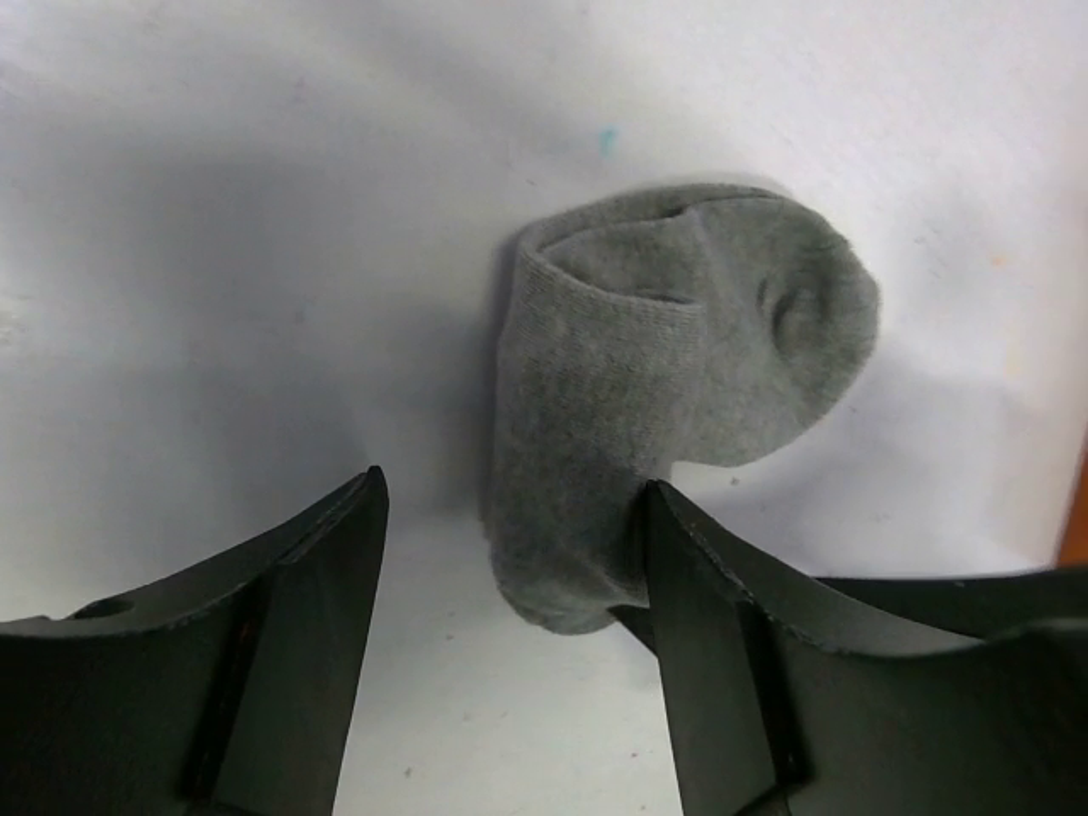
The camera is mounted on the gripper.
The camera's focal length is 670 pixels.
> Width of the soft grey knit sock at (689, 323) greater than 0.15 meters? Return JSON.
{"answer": false}
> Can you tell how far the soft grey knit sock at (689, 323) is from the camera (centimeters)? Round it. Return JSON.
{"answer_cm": 14}
